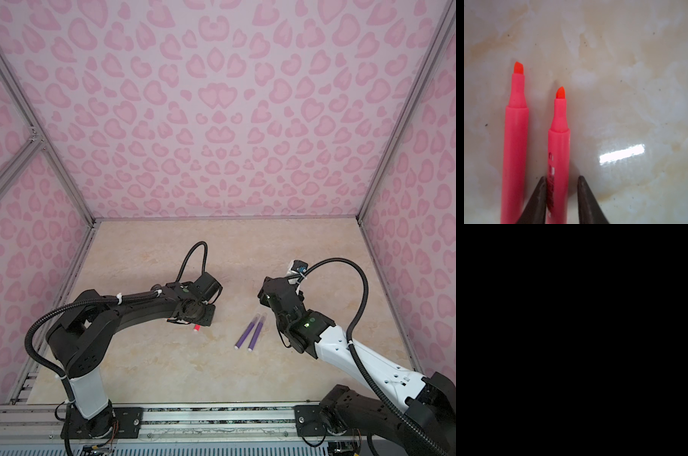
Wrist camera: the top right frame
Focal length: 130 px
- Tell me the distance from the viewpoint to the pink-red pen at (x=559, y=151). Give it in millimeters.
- The camera is 81mm from the pink-red pen at (x=559, y=151).
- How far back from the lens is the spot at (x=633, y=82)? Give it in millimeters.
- It's about 91mm away.
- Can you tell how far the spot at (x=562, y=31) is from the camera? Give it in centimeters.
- The depth is 8.2cm.
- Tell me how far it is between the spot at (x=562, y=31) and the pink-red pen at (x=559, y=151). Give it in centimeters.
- About 7.4cm apart.
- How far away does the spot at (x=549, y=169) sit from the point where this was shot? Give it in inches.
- Depth: 3.3in.
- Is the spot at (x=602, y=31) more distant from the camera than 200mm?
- Nope.
